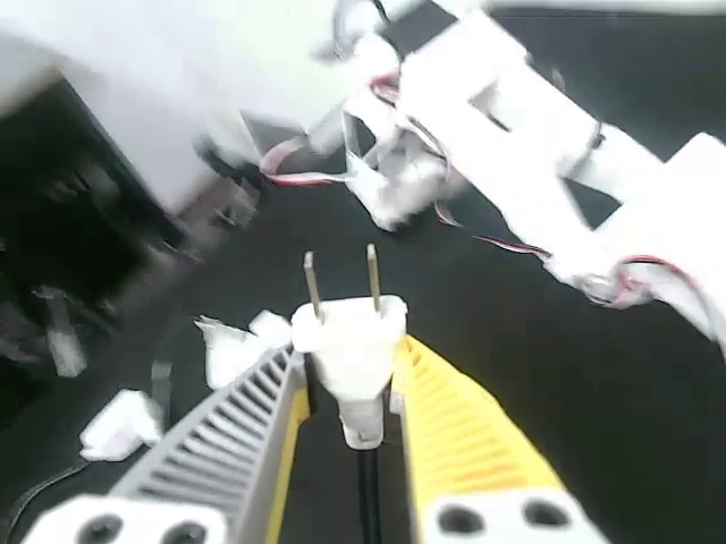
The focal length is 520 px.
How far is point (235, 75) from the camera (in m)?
1.433
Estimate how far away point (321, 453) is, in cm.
36.2
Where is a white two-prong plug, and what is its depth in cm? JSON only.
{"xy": [352, 337], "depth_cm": 12.3}
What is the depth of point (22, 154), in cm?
132.2
